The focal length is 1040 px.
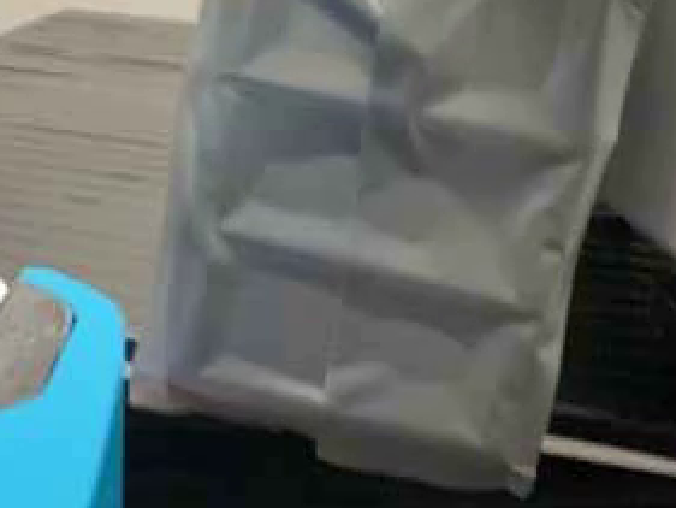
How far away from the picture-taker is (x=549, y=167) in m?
0.218

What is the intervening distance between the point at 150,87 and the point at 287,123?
13.80 inches

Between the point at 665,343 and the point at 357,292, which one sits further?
the point at 665,343

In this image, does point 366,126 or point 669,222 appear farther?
point 669,222

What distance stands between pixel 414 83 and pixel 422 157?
0.016 metres

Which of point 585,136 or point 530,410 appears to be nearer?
point 585,136

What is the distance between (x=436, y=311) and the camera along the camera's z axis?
0.233m

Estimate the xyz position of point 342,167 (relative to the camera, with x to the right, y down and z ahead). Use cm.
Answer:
(0.1, -1.8, 22.3)

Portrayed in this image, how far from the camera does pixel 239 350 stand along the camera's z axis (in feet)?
0.795

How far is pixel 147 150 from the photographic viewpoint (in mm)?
439

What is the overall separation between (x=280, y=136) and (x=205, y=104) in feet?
0.057

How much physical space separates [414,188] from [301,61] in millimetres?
36

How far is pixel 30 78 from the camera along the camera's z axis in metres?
0.546

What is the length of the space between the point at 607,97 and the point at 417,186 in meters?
0.040

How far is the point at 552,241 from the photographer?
22.4 cm

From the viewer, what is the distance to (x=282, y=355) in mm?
242

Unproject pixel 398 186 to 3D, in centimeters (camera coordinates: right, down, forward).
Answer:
(1.2, -1.4, 22.3)

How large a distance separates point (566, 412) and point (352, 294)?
71 mm

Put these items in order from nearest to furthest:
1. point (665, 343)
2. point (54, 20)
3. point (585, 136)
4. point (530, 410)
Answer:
point (585, 136) < point (530, 410) < point (665, 343) < point (54, 20)

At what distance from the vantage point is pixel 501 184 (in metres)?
0.220

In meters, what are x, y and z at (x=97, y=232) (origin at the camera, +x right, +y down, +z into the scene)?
(-0.081, -0.007, 0.345)

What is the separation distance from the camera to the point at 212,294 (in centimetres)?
23.8

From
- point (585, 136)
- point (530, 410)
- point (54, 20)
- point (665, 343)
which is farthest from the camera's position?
point (54, 20)
